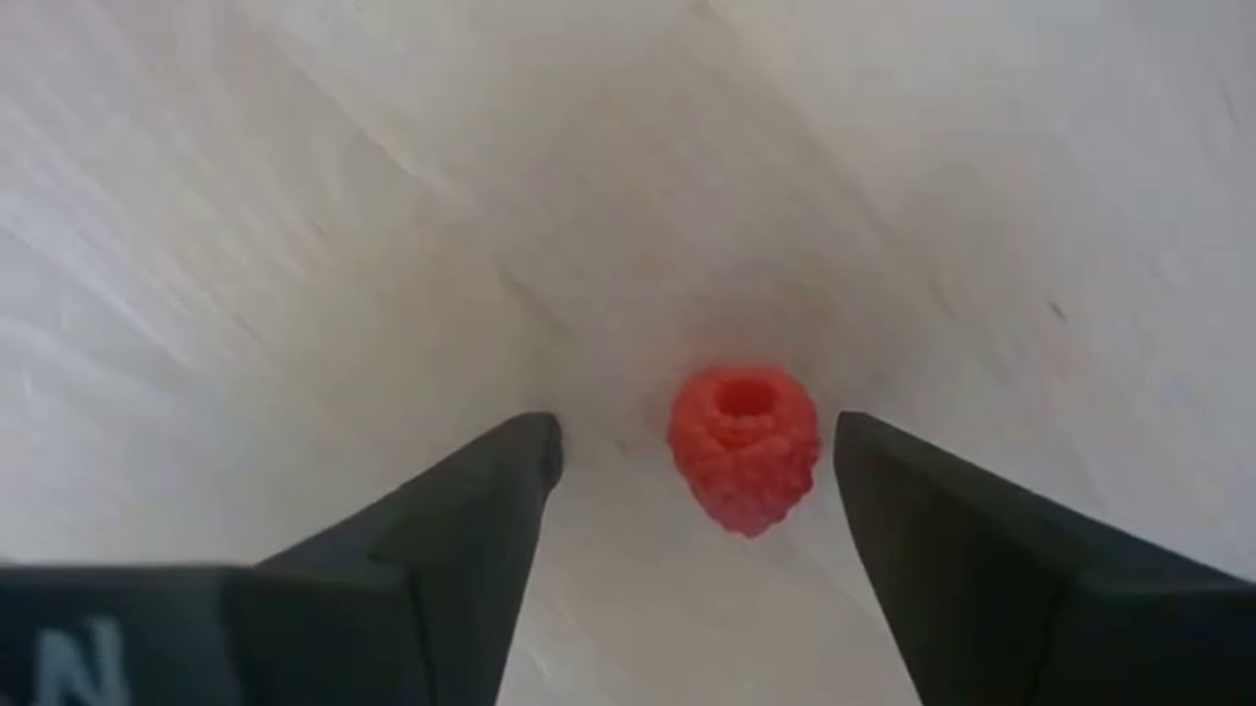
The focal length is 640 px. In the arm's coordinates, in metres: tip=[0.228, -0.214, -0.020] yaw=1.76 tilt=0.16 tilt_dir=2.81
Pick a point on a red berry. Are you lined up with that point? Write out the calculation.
Red berry: at (744, 446)
Spot straight below the gripper: (688, 459)
Gap right in the picture ≈ 0.004 m
Gap up in the picture ≈ 0.010 m
Picture right, in the arm's axes = (cos(yaw), sin(yaw)) = (cos(1.76), sin(1.76)) = (-0.188, 0.982)
Picture up, in the arm's axes = (-sin(yaw), cos(yaw)) = (-0.982, -0.188)
Move = gap right × picture right + gap up × picture up = 0.004 × (-0.188, 0.982) + 0.010 × (-0.982, -0.188) = (-0.011, 0.002) m
Target = tip + move = (0.228, -0.214) + (-0.011, 0.002) = (0.217, -0.212) m
Length of the move = √((-0.011)² + 0.002²) = 0.011 m
Lined up (within 0.02 m)? 0.011 < 0.02, so yes
